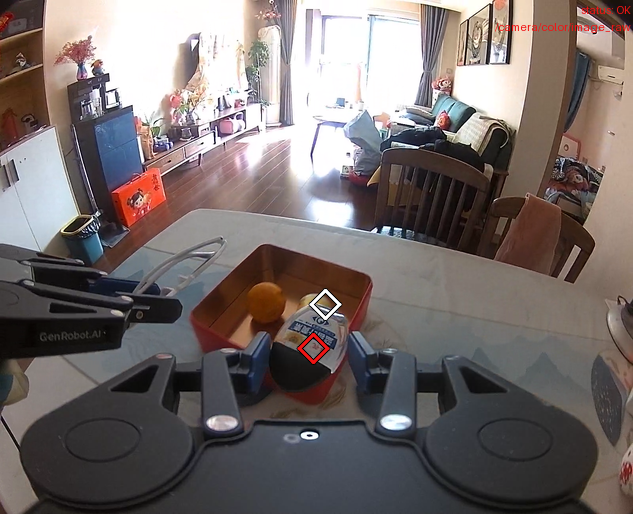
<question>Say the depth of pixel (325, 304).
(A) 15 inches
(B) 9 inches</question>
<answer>A</answer>
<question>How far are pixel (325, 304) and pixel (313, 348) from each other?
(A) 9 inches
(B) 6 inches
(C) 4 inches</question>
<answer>A</answer>
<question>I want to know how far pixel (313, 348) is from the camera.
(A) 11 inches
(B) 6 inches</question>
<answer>B</answer>
